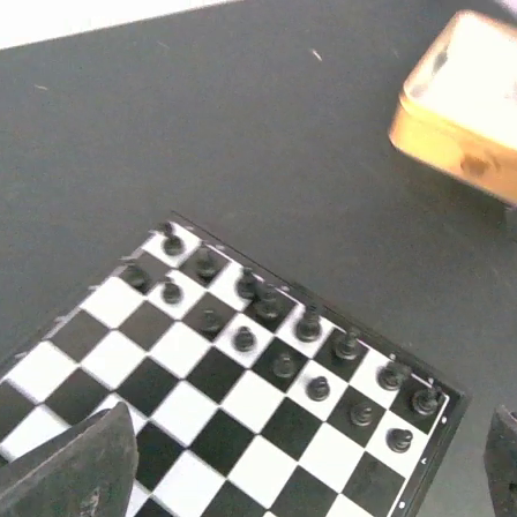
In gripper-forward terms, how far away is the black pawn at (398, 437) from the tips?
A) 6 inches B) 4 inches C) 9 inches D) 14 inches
A
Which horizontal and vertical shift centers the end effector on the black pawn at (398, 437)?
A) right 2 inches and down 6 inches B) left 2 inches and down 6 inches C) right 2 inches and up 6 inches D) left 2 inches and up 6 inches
A
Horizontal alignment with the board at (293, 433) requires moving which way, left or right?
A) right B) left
B
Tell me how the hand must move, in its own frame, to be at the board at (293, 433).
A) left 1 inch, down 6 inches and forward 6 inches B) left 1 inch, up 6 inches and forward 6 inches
A
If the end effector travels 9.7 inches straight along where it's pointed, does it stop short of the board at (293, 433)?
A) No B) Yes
A
